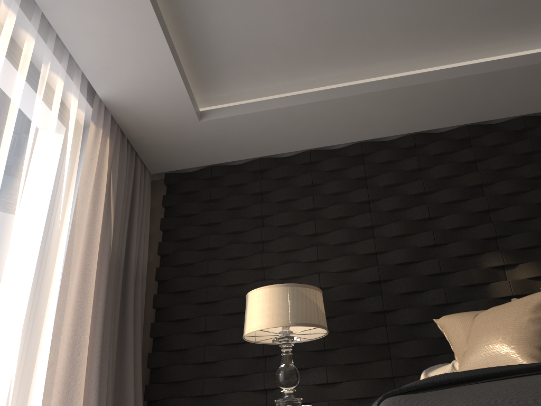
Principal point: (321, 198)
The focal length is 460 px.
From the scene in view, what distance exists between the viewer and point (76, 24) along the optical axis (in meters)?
2.41

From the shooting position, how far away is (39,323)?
218 centimetres

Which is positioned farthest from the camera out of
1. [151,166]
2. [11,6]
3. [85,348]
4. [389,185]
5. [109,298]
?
[151,166]

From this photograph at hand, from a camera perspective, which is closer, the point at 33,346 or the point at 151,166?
the point at 33,346

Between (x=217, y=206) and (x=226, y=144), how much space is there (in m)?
0.49

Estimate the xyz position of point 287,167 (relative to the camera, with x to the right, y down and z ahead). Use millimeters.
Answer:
(-260, -234, 3569)

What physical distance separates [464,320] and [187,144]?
2.27 metres

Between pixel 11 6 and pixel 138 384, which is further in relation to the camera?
pixel 138 384

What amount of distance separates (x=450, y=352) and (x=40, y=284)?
7.46 feet

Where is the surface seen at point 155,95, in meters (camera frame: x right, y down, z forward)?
(-1.05, -0.65, 2.94)

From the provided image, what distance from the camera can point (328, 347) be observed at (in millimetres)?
2927

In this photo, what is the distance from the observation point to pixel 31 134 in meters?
2.18

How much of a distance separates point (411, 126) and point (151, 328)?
2334 millimetres

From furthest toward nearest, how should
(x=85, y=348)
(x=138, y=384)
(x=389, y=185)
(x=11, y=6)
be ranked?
1. (x=389, y=185)
2. (x=138, y=384)
3. (x=85, y=348)
4. (x=11, y=6)

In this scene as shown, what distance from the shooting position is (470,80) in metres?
3.03

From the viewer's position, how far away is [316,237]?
3322mm

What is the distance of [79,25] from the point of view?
7.94 ft

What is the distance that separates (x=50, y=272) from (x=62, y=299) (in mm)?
167

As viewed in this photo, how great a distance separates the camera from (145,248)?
346cm

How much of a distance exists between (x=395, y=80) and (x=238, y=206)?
1469 millimetres

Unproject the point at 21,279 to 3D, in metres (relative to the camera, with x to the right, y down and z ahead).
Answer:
(-1.33, 0.36, 2.06)

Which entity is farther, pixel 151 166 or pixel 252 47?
pixel 151 166

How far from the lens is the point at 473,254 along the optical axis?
304cm
